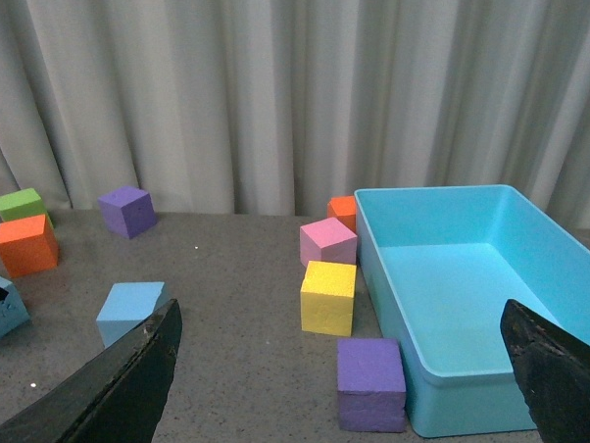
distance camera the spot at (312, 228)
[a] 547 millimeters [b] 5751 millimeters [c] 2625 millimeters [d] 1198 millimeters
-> a
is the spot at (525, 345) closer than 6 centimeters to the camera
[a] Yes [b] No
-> b
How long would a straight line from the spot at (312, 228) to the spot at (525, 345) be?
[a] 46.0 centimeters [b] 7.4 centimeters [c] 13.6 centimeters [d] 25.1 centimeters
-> a
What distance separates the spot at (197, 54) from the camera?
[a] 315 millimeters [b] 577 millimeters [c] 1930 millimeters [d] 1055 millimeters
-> b
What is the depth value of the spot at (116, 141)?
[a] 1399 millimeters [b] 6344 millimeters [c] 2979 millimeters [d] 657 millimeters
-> d
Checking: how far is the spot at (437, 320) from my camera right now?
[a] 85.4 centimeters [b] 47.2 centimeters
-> b
